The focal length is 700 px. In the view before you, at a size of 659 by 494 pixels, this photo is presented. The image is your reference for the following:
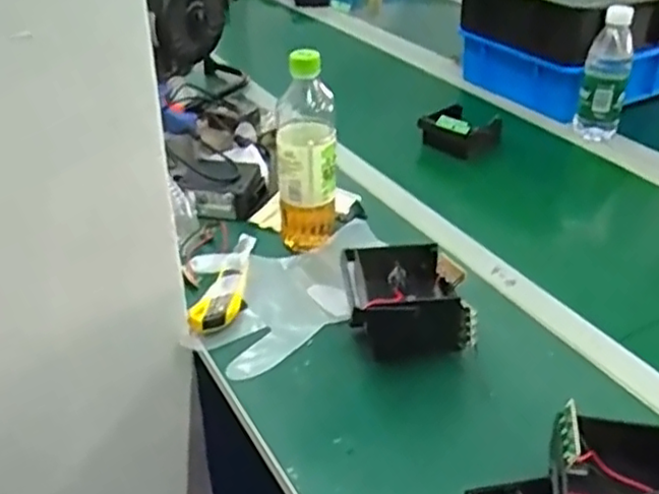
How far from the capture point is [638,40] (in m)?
1.087

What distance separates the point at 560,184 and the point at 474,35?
0.302 meters

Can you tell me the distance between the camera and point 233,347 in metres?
0.667

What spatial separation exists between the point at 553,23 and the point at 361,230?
493 mm

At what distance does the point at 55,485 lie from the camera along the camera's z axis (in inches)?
27.85

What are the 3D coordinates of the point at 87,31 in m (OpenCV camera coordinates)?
(-0.126, -0.113, 0.366)

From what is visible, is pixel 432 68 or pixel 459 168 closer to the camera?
pixel 459 168

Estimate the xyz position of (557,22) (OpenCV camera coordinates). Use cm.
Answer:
(34.1, -33.5, 105.0)

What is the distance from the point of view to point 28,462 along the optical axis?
2.270ft

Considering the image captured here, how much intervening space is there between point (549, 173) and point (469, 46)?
0.891ft

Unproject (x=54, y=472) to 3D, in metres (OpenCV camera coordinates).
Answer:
(-0.275, 0.225, 0.702)

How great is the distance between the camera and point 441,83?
4.455ft

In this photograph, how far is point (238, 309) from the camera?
69.7 centimetres

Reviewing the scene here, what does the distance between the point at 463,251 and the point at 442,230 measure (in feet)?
0.118

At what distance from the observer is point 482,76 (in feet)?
3.735

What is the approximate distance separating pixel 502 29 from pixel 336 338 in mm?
686

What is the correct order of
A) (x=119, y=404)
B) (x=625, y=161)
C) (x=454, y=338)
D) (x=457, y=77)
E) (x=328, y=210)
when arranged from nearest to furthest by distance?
1. (x=454, y=338)
2. (x=119, y=404)
3. (x=328, y=210)
4. (x=625, y=161)
5. (x=457, y=77)

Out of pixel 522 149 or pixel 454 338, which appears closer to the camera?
pixel 454 338

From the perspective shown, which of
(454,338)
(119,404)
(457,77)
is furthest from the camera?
(457,77)

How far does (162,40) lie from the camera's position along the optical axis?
1.042 m

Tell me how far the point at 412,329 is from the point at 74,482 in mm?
385

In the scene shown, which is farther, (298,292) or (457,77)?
(457,77)

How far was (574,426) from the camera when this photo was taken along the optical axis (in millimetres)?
462
